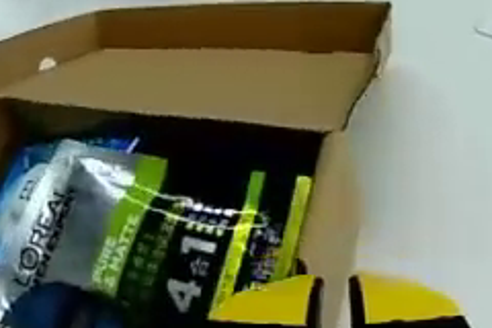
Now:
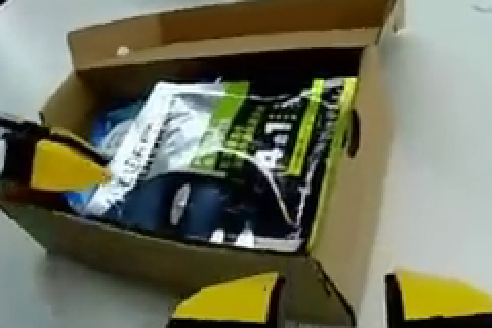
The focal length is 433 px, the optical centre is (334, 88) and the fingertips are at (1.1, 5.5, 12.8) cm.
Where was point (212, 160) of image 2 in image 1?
[115, 279]
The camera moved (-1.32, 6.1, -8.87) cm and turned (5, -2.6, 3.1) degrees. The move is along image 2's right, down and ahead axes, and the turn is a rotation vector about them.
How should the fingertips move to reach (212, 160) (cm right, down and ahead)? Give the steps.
Same point in image 1: (115, 279)
Lens distortion: too large to triangulate
Depth ≈ 24.7 cm
Right of the camera ≈ -7.2 cm
Down from the camera ≈ 4.3 cm
Offset = (right, down, depth) − fingertips = (-7.2, 4.3, 24.7) − (1.1, 5.5, 12.8) = (-8.3, -1.2, 11.9) cm
Between the fingers? no
